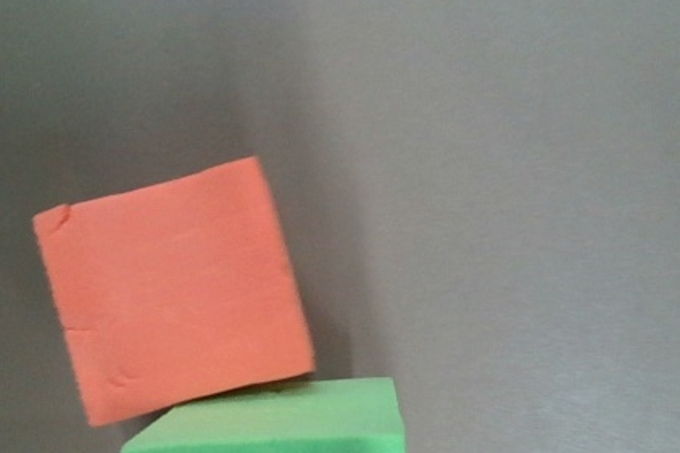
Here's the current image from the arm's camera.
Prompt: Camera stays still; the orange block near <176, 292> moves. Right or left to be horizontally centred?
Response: right

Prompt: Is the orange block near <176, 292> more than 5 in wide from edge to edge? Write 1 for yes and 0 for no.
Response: 0

